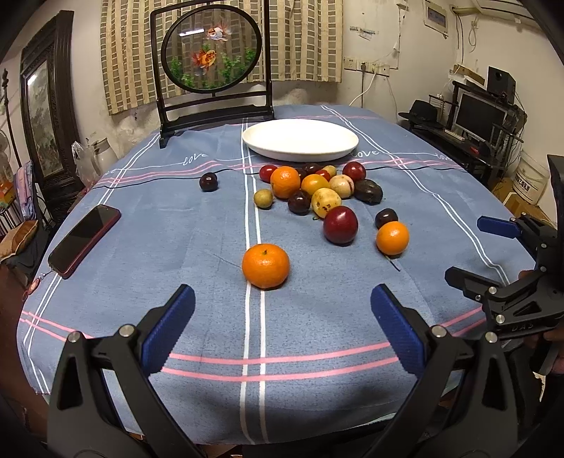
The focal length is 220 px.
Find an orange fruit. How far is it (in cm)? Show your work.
Location: (265, 264)
Endpoints: (241, 266), (289, 266)
Apparent span = 289 - 241 = 48 px
Real span ≈ 4.4 cm
Depth = focal length * real span / apparent span = 220 * 4.4 / 48 = 20.2 cm
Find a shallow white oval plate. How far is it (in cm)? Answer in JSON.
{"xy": [292, 140], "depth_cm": 48.4}
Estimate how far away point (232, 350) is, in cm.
14.4
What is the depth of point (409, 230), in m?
0.256
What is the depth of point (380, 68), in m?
1.058
